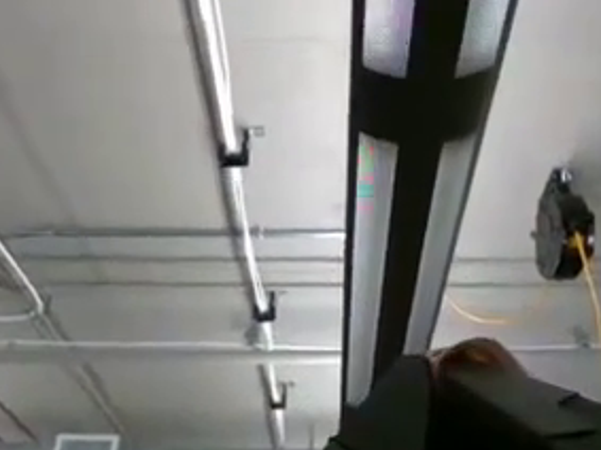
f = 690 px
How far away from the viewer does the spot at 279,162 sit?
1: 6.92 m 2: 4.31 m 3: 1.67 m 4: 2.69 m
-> 4
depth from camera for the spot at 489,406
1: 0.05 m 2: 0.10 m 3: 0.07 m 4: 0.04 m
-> 3
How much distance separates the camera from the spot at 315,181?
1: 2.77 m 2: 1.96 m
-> 1
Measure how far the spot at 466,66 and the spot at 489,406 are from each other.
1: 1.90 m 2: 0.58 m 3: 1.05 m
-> 3
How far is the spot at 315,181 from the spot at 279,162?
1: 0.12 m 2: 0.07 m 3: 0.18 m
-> 3
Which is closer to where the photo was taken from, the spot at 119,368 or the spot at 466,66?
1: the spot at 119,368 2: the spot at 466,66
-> 2
